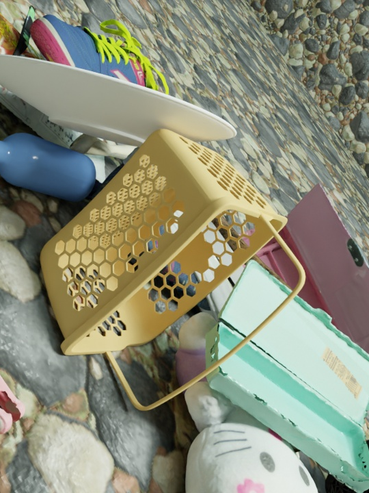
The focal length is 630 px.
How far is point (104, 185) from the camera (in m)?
0.622
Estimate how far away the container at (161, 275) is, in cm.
51.3
